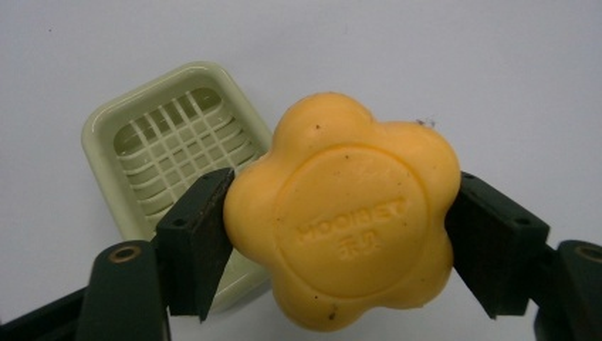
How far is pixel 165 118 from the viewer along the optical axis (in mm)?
179

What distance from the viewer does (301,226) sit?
0.071 meters

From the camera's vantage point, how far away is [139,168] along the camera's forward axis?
0.168 m

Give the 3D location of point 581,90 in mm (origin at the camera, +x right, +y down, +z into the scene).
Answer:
(193, -56, 211)

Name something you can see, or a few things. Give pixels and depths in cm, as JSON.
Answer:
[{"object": "flower-shaped orange soap bar", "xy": [341, 213], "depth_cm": 7.0}]

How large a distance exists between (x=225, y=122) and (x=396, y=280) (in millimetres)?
135

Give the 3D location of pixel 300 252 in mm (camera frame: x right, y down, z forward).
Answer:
(0, 19, 72)

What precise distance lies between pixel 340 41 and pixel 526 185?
0.503 ft

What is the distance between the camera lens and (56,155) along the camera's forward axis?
18.7 centimetres

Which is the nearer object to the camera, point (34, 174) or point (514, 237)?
point (514, 237)

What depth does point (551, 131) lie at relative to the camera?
19.9cm

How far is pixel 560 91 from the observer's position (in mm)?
210

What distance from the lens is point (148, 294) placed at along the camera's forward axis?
54 mm

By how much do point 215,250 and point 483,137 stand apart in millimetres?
188

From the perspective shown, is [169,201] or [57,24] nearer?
[169,201]

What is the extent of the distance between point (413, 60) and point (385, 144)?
0.174 meters

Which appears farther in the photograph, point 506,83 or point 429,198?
point 506,83

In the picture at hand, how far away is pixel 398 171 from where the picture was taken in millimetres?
69
